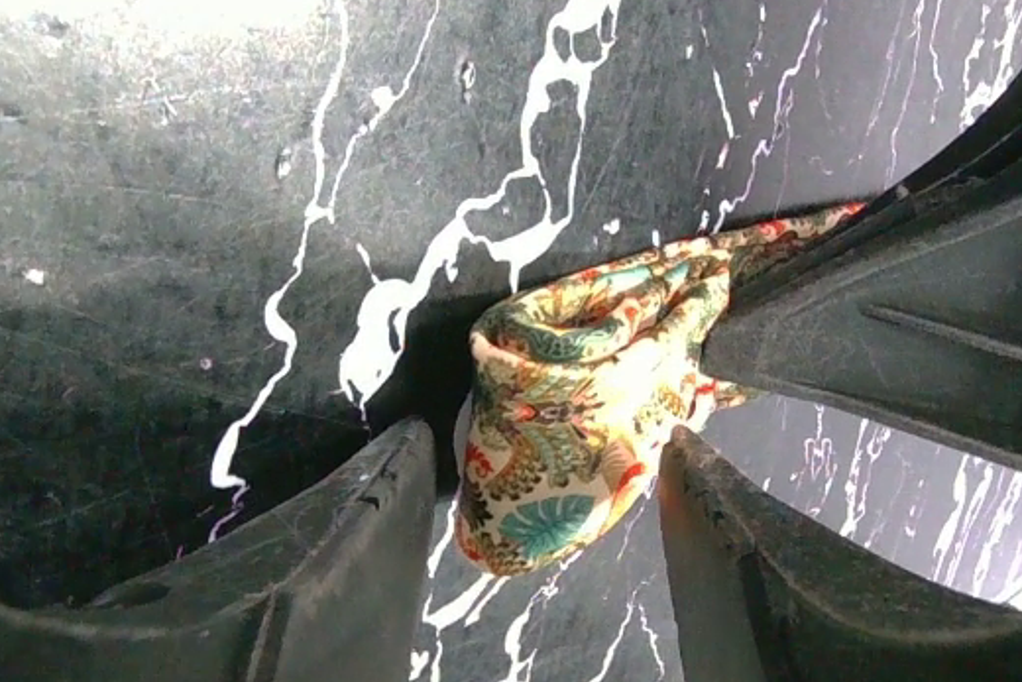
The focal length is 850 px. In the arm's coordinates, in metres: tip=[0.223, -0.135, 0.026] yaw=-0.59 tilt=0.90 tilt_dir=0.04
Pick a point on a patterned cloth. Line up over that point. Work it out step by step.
Patterned cloth: pixel (590, 386)
Spot straight below the gripper: (541, 437)
Offset right in the image: about -0.003 m
Offset up in the image: about 0.015 m
Image right, in the arm's axes = (cos(yaw), sin(yaw)) = (cos(-0.59), sin(-0.59)) = (0.831, -0.556)
Image up, in the arm's axes = (-sin(yaw), cos(yaw)) = (0.556, 0.831)
Move = offset right * image right + offset up * image up = -0.003 * (0.831, -0.556) + 0.015 * (0.556, 0.831) = (0.006, 0.014) m
New position = tip + move = (0.223, -0.135) + (0.006, 0.014) = (0.229, -0.121) m
Length of the move = sqrt(0.006^2 + 0.014^2) = 0.015 m
Lined up before moving (within 0.02 m)? 0.015 < 0.02, so yes
